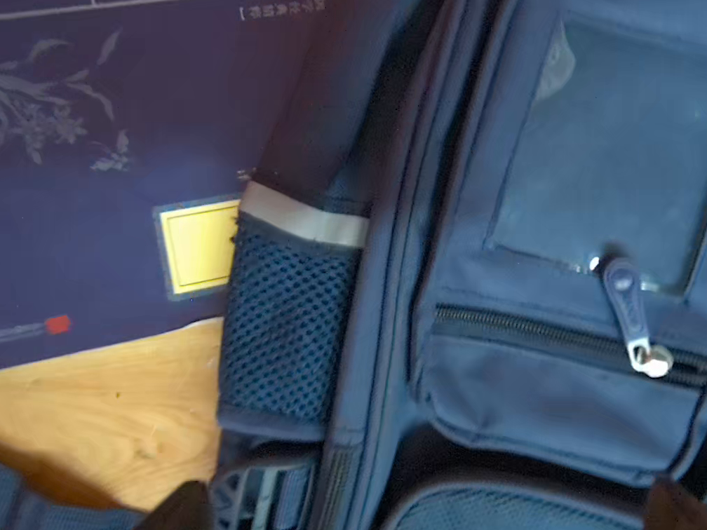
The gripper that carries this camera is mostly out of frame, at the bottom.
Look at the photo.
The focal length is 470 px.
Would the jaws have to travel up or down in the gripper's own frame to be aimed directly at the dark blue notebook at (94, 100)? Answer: up
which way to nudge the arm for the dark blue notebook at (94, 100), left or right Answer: left
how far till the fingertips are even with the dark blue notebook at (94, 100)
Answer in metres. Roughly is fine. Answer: approx. 0.13m
